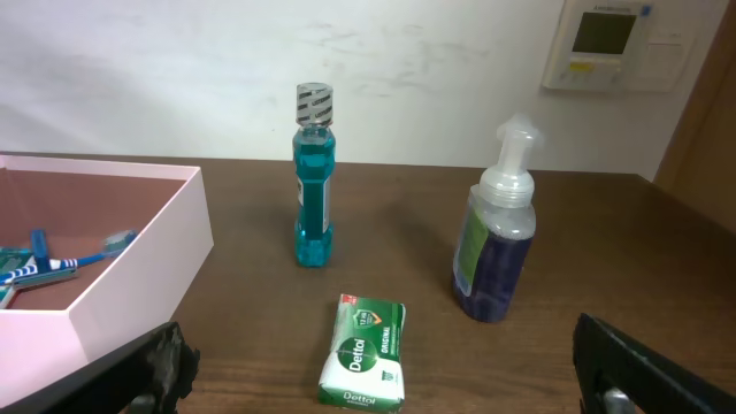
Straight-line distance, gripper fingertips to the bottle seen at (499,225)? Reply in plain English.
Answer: Measured at the fingertips, my distance to the bottle seen at (499,225) is 22.7cm.
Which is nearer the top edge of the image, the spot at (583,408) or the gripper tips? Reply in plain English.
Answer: The gripper tips are closer to the top edge than the spot at (583,408).
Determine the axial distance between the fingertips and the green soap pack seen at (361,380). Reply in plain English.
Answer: Along the tool axis, the green soap pack seen at (361,380) sits beyond the tool tip by 10.2cm.
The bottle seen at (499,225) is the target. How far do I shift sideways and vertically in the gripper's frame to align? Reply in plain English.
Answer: In the end effector's frame, pointing the fingers straight at the bottle seen at (499,225) calls for a shift of 10.5cm right and 6.6cm down.
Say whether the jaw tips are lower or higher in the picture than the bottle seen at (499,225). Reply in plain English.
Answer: The jaw tips are lower in the picture.
